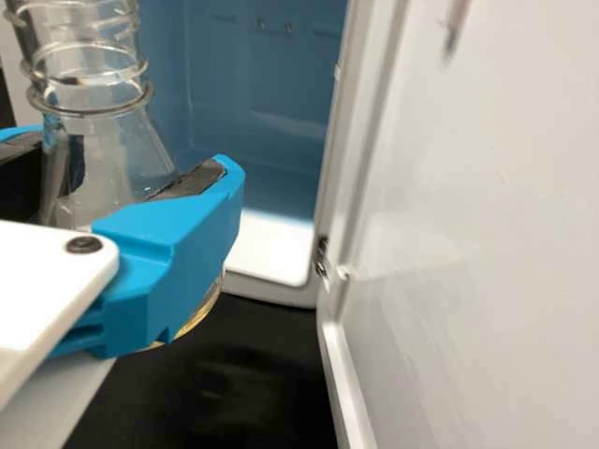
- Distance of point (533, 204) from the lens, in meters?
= 0.099
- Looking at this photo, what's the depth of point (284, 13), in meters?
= 0.424
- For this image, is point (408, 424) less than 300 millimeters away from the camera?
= yes
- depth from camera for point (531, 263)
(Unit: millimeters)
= 98
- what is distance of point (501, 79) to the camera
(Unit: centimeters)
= 11.4
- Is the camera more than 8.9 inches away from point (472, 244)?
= no
